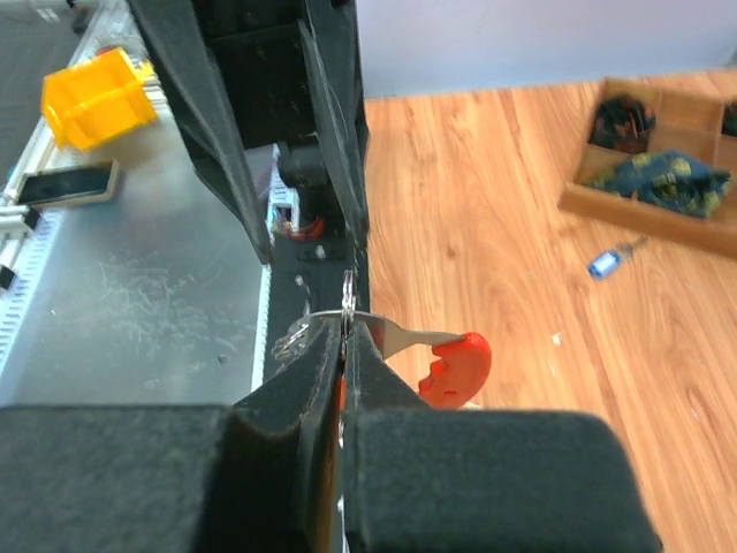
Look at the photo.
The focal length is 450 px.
The point at 129,127 is at a depth of 0.81 m.
From the viewpoint of this photo, the point at 67,335 is 0.60 m away.
The distance from the camera to the point at 651,115 minus the distance to the point at 299,52 comes out to 0.43 m.
The depth at the point at 240,152 is 0.15 m.
Weighing the point at 190,141 against the point at 198,400 for camera distance, the nearer is the point at 190,141.
A string stretched from the point at 651,115 to the point at 190,141 would measure 0.66 m.
The point at 299,52 and the point at 129,127 are 0.76 m apart.
